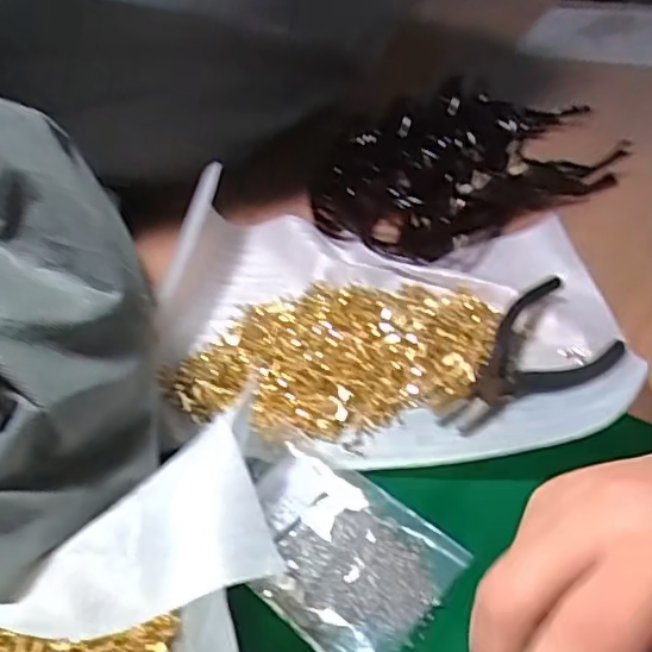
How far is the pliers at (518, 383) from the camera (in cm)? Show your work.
Edge pixels: (439, 423), (623, 342)
Actual size parallel to the image plane ~ 13.6 cm
Apparent size = sqrt((623 - 439)**2 + (423 - 342)**2) = 201 px
Focal length ~ 670 px
Depth = focal length * actual size / apparent size = 670 * 13.6 / 201 = 45.3 cm
